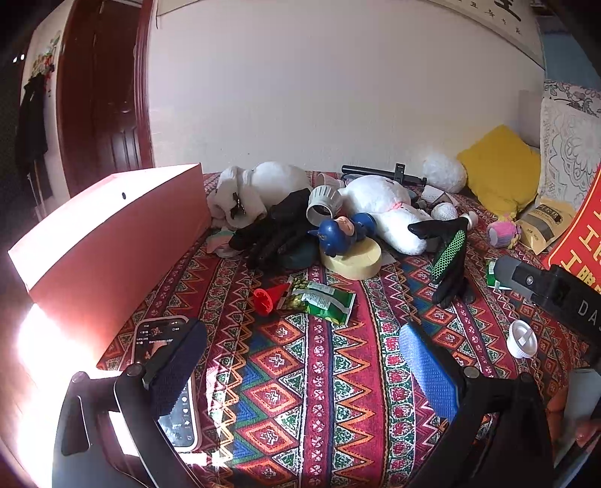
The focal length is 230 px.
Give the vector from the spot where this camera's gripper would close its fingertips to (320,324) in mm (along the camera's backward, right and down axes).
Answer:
(-113, 24, 42)

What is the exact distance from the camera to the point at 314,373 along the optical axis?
0.197 meters

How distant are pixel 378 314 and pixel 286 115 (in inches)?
28.99

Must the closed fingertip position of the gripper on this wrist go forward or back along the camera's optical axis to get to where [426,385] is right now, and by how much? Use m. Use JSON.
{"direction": "back", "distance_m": 0.061}

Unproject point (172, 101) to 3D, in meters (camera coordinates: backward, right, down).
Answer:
(-0.678, -0.508, -0.612)

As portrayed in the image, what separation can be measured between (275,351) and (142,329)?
6.46 inches

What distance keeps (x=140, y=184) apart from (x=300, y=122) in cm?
57.1

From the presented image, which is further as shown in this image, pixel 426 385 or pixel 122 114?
pixel 122 114

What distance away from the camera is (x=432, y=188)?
1.804ft

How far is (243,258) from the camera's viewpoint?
33.6cm

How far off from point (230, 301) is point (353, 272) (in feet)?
0.529

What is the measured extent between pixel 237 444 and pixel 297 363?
0.321 ft

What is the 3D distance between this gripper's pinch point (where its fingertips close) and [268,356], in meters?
0.107

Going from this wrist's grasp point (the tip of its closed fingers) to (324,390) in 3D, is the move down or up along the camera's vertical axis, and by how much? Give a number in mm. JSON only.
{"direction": "down", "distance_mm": 89}

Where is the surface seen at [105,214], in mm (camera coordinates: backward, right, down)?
(-401, -459, -93)

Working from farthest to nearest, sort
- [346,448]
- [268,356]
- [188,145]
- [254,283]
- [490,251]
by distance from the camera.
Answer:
1. [188,145]
2. [490,251]
3. [254,283]
4. [268,356]
5. [346,448]

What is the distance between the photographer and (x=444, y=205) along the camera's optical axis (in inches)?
16.26

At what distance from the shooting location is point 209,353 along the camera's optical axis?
0.687ft

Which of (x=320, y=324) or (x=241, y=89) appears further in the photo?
(x=241, y=89)

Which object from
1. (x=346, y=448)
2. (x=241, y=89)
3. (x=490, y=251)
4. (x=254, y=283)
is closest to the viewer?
(x=346, y=448)

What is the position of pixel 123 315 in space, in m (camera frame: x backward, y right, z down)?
(-0.221, -0.219, 0.076)

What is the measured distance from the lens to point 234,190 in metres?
0.402

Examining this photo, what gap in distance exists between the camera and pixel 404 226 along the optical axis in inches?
12.61

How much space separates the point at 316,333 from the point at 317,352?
24 millimetres

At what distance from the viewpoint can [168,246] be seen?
30.1 cm

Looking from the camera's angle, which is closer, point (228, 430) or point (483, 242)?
point (228, 430)

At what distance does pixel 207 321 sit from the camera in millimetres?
243
